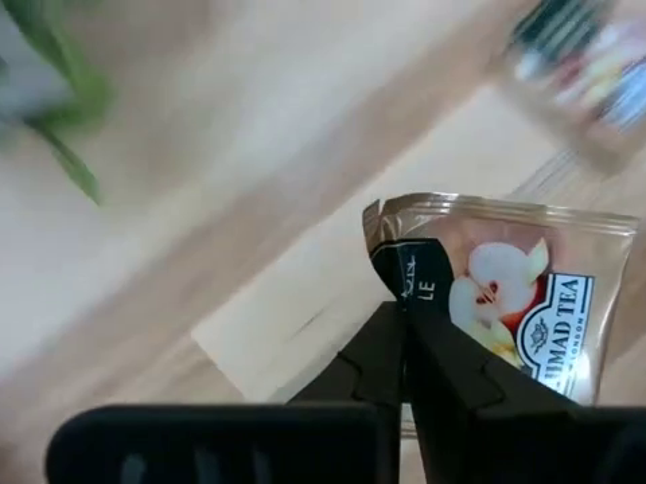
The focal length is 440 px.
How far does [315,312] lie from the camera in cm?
18.7

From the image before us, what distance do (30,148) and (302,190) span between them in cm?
11.4

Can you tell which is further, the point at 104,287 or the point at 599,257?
the point at 104,287

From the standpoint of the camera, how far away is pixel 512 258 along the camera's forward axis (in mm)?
102

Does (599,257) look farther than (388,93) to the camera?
No

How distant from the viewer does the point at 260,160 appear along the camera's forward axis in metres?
0.187

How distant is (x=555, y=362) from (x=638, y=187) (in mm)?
122

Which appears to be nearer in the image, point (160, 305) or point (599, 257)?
point (599, 257)

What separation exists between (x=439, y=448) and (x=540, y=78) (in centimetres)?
16.7

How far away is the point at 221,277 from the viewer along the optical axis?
0.620 ft

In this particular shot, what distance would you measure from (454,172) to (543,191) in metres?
0.040

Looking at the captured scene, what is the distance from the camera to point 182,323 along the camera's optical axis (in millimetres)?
190

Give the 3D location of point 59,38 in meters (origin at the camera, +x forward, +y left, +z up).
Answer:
(0.191, 0.108, 0.084)

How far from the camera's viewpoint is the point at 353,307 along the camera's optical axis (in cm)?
18.6

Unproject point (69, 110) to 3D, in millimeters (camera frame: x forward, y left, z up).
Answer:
(192, 105, 55)

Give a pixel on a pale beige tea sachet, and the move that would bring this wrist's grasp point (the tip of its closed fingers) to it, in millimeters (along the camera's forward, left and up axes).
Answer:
[525,303], offset (-6, -29, 5)

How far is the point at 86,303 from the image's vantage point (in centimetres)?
19.3

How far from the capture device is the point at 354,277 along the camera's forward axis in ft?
0.609
